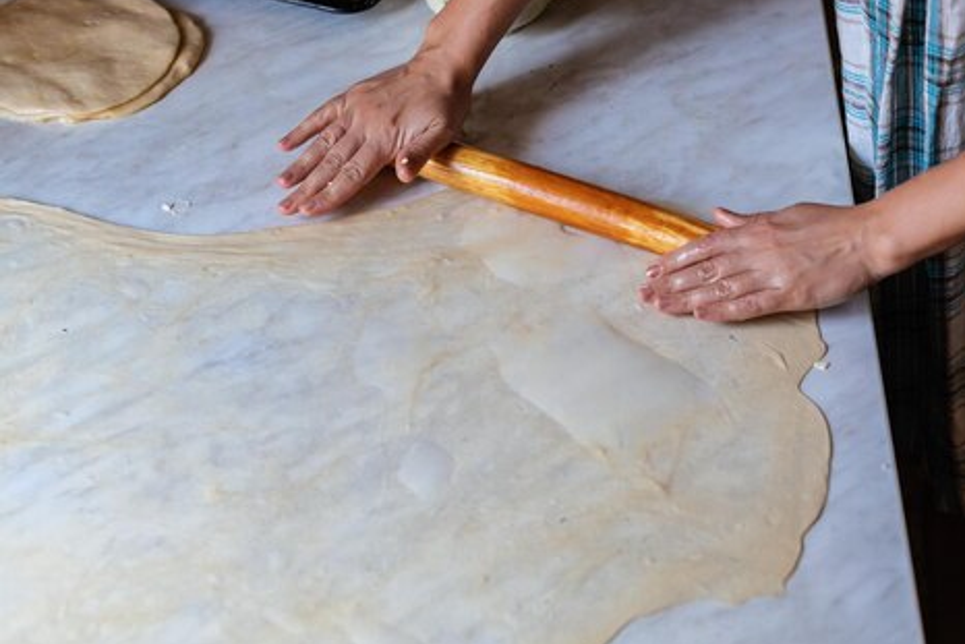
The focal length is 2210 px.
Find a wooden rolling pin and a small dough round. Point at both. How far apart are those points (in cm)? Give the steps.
Wooden rolling pin: at (562, 199), depth ≈ 168.8 cm
Small dough round: at (168, 79), depth ≈ 186.1 cm
Offset across the image ≈ 35.6 cm
Depth offset = 186.1 − 168.8 = 17.3 cm
Straight-line distance = √(offset across the image² + depth offset²) = √(35.6² + 17.3²) = 39.6 cm
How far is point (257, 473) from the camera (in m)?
1.544
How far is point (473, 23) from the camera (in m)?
1.788
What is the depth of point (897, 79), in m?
1.697
